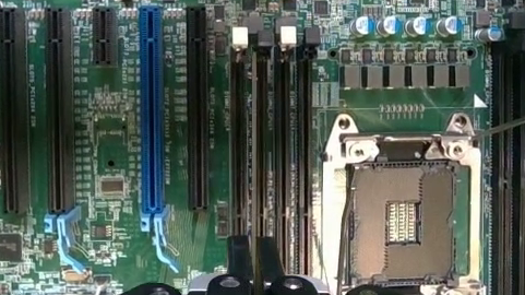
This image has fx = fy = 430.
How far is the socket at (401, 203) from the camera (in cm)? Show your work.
Real size ≈ 8.2 cm
Opposite edges: (312, 203), (481, 203)
Size in pixels = 481 - 312 = 169 px
Depth = focal length * real size / size in pixels = 430 * 8.2 / 169 = 20.9 cm
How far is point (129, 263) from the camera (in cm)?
19.7
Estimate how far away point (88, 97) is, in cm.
19.5
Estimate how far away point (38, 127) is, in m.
0.193
